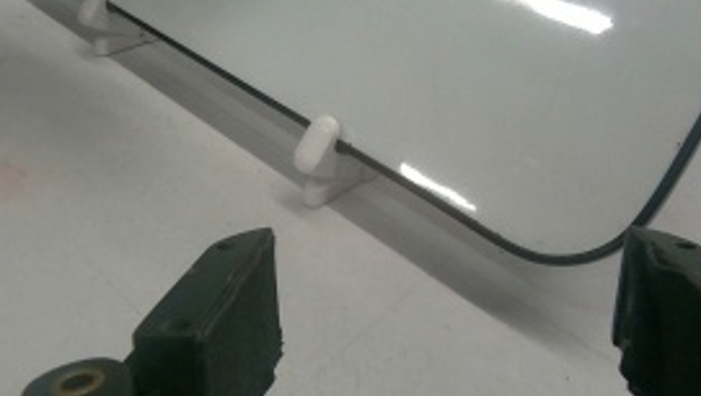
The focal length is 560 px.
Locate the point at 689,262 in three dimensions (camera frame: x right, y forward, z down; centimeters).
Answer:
(5.1, 8.0, 1.0)

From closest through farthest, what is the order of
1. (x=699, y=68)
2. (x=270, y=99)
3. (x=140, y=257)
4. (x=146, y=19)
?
(x=699, y=68), (x=140, y=257), (x=270, y=99), (x=146, y=19)

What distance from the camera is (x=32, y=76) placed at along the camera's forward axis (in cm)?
30.0

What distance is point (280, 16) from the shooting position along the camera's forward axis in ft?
0.772

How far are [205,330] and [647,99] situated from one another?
0.144m

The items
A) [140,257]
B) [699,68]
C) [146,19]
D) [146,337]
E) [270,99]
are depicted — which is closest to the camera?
[146,337]

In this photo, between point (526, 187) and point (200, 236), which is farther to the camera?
point (200, 236)

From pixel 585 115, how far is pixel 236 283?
128mm

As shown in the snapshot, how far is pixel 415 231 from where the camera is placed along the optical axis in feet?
0.707

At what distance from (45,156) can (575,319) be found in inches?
8.78

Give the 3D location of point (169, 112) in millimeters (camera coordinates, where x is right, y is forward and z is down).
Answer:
(-85, 276, -40)

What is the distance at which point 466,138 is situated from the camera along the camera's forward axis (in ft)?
0.610

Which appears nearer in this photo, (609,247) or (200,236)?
(609,247)

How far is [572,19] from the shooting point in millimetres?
172

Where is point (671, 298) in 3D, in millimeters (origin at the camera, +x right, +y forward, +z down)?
(48, 79, 15)

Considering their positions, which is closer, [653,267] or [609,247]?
[653,267]

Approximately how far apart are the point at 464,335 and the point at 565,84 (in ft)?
0.281

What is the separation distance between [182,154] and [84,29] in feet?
0.453

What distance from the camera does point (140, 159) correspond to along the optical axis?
24.9 cm

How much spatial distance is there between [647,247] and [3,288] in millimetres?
198

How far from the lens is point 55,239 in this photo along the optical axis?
213 millimetres

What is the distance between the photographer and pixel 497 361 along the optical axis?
0.172 metres

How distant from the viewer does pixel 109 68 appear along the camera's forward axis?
0.306 meters
